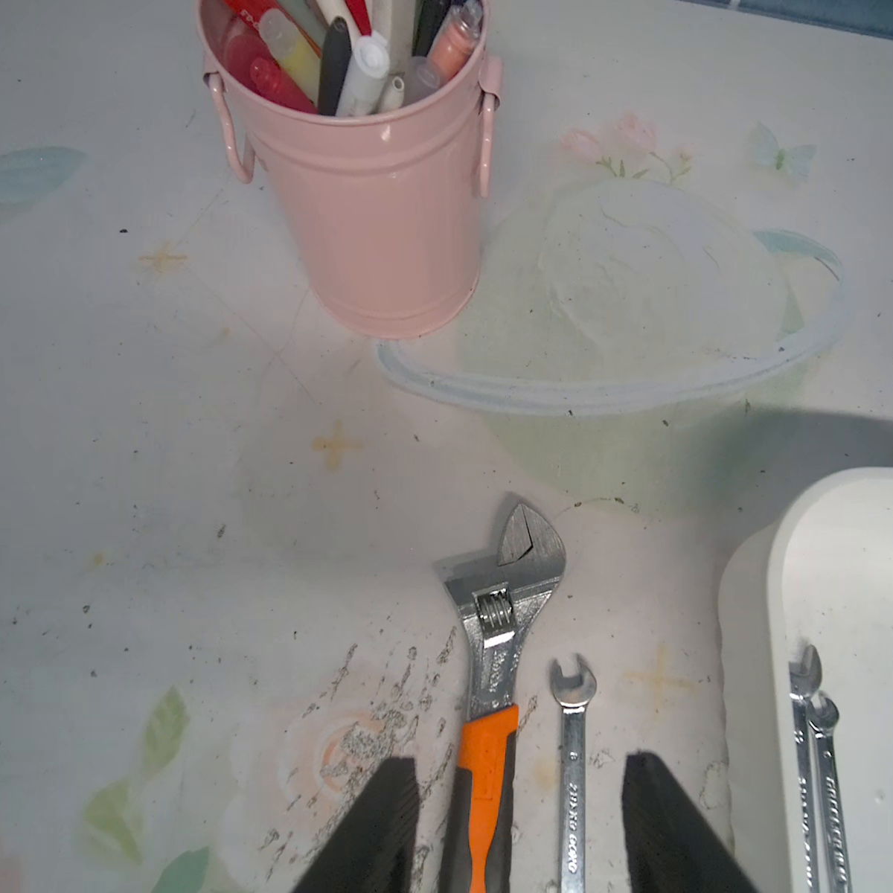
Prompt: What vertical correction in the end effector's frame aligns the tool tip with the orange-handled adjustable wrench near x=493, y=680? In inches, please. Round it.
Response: It's 3 inches down.

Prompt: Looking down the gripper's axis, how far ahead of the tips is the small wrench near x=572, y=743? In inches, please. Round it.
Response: Looks like 3 inches.

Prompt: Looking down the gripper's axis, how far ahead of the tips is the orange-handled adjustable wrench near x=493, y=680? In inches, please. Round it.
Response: Looks like 4 inches.

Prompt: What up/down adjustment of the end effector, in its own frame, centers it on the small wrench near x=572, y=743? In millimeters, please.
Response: Shift 105 millimeters down.

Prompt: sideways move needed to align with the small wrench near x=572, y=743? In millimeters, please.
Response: Something like 23 millimeters to the right.

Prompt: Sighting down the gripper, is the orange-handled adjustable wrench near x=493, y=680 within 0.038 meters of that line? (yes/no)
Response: No

